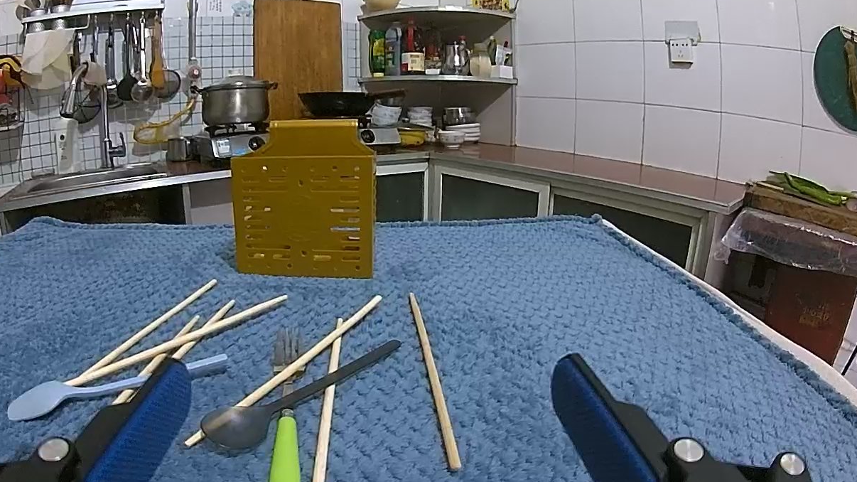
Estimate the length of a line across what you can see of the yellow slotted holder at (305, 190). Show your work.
Physical size ≈ 15.3 cm
Opposite edges: (232, 198), (374, 198)
Apparent size = 374 - 232 = 142 px
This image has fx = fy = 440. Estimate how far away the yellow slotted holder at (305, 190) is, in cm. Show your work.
Depth = focal length · physical size / apparent size = 440 · 15.3 / 142 = 47.4 cm
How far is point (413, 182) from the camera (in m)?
1.645
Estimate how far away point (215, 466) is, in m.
0.204
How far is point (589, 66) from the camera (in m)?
1.567
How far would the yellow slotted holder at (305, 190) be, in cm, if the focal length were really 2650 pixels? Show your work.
Depth = focal length · physical size / apparent size = 2650 · 15.3 / 142 = 285.5 cm
